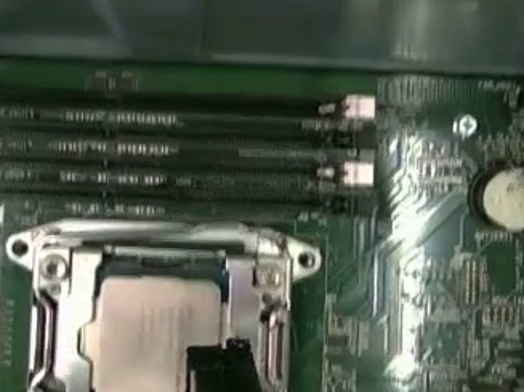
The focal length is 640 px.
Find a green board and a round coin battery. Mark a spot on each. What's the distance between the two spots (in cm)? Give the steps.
Green board: at (444, 264), depth ≈ 20.9 cm
Round coin battery: at (508, 196), depth ≈ 20.5 cm
Gap in the image plane ≈ 3.0 cm
Depth gap = 20.9 - 20.5 = 0.4 cm
Total distance = √(gap in the image plane² + depth gap²) = √(3.0² + 0.4²) = 3.0 cm
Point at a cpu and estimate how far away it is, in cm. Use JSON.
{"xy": [141, 335], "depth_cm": 20.0}
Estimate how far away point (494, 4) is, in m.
0.129
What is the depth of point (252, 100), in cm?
21.0
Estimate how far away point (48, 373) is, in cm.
20.2
